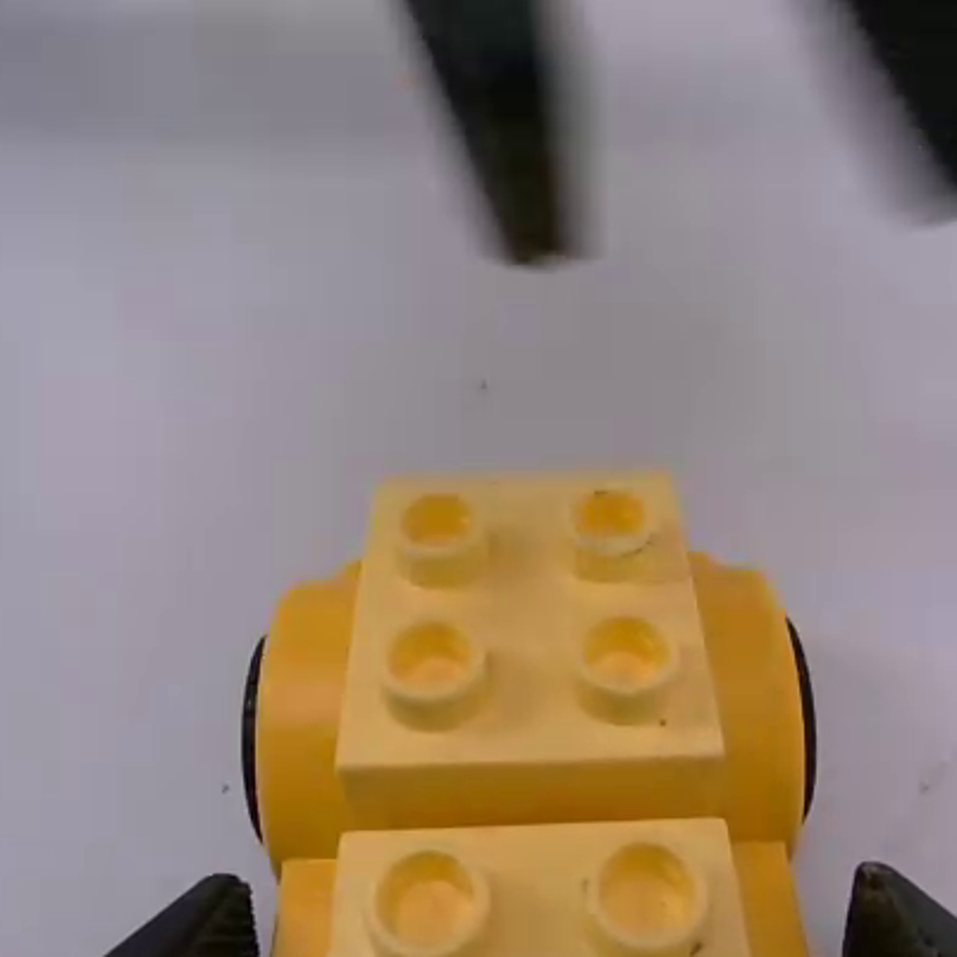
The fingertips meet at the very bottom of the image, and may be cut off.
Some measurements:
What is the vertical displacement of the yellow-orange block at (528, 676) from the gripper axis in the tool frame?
up by 30 mm

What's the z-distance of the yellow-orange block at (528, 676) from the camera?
81 mm

